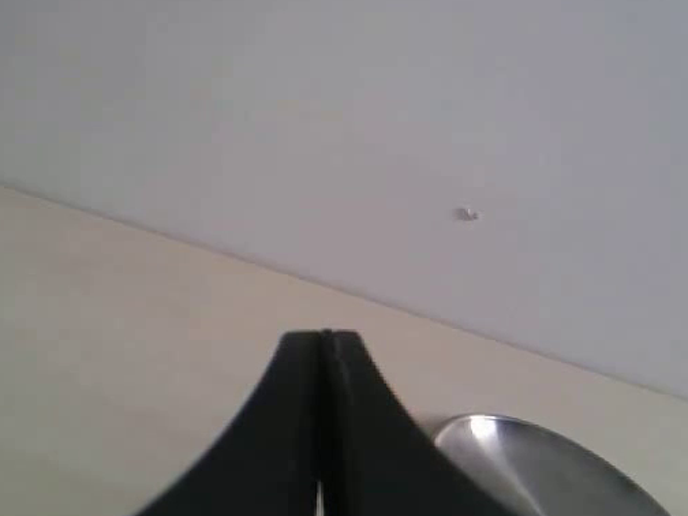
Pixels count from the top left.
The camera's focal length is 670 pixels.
Operator: If you measured straight from the spot at pixel <205, 73> to the spot at pixel <400, 503> with a ruler, what would you get? I need it in metres.
Robot: I get 0.622 m.
Operator: If you measured straight from the spot at pixel <77, 407> to the spot at pixel <403, 160> with a ruler, what would you get? I need it in metres.
Robot: I get 0.378 m.
Operator: If you measured straight from the spot at pixel <614, 73> to the spot at pixel <37, 157> with a ruler, what would you get? I need it in metres.
Robot: I get 0.578 m.
Operator: From where this photo was taken, how far away is the spot at pixel <400, 503>? I need it in metres.
Robot: Somewhere near 0.070 m.
Operator: Tell me which of the spot at pixel <77, 407> and the spot at pixel <205, 73> sits nearer to the lens.
Robot: Looks like the spot at pixel <77, 407>.
Operator: Need depth of the spot at pixel <403, 160> from the camera. I need it in metres.
Robot: Roughly 0.671 m.
Operator: The spot at pixel <283, 7> — depth? I need it in metres.
Robot: The spot at pixel <283, 7> sits about 0.610 m away.
